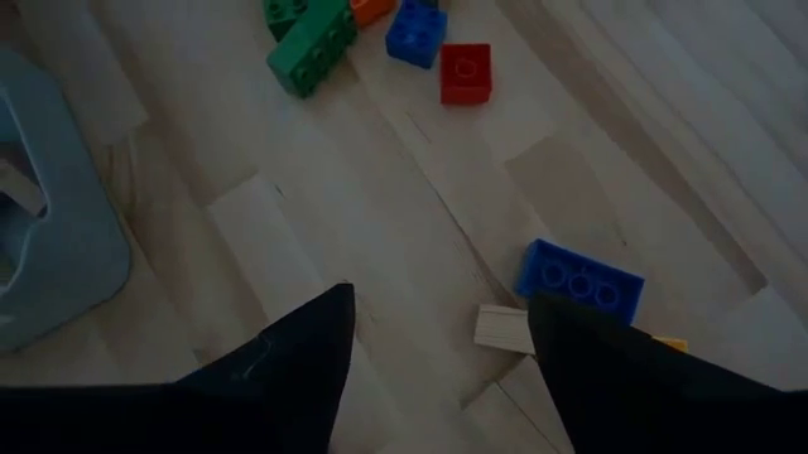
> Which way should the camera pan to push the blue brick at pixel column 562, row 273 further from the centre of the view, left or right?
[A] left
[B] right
[A] left
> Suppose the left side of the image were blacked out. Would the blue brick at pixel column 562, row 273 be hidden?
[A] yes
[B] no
[B] no
